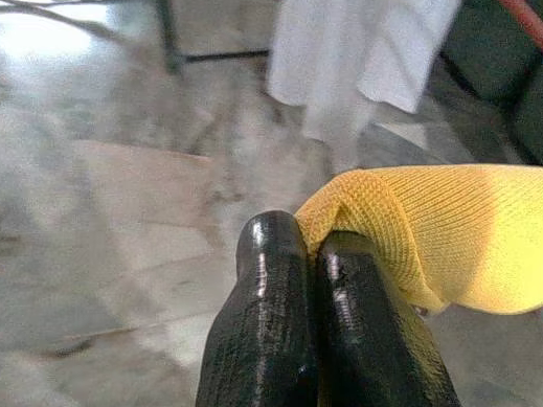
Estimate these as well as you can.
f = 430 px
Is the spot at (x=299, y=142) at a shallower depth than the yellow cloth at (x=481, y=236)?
No

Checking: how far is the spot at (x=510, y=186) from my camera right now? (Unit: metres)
0.097 m

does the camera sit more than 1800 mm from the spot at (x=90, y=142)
No

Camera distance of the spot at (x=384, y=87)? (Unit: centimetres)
77.4 cm

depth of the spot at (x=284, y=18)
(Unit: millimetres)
926 mm

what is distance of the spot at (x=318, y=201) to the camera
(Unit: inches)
3.7 in

